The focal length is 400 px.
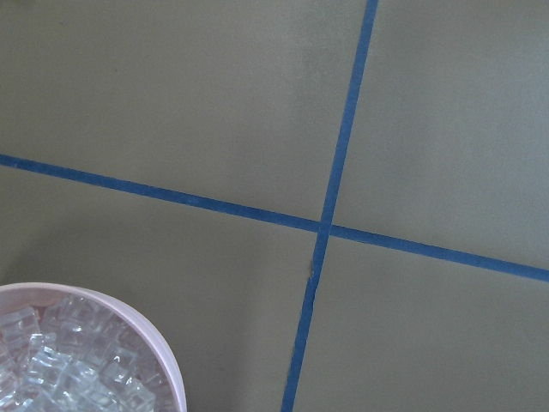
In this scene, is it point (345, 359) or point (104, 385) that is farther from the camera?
point (345, 359)

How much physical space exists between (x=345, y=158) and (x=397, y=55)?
10.8cm

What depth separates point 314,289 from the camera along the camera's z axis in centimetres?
35.4

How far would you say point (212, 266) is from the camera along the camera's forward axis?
0.36 meters

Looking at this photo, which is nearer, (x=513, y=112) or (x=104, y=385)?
(x=104, y=385)

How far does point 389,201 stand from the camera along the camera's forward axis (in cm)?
35.8

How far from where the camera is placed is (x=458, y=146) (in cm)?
36.0

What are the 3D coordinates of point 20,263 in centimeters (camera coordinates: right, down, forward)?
(-23.2, 5.4, 35.9)

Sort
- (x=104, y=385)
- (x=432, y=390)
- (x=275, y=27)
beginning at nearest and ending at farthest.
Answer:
(x=104, y=385)
(x=432, y=390)
(x=275, y=27)

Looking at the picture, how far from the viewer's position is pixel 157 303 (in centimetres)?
35.5

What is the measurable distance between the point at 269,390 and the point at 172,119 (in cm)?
25.9

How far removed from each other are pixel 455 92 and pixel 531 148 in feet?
0.28

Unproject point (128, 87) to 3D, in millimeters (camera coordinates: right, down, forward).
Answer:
(-137, -109, 370)

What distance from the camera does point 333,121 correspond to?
0.36 m

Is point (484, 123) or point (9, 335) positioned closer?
point (9, 335)

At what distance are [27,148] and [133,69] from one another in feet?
0.40

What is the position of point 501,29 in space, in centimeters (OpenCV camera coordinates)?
(21.0, -16.3, 36.7)

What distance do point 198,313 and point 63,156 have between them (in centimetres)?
19.1

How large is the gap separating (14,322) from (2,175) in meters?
0.14

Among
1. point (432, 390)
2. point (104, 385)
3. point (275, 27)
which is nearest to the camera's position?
point (104, 385)

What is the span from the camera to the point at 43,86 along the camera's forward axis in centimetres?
37.2

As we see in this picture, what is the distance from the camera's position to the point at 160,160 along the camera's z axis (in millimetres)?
364

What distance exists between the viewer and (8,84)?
372 mm
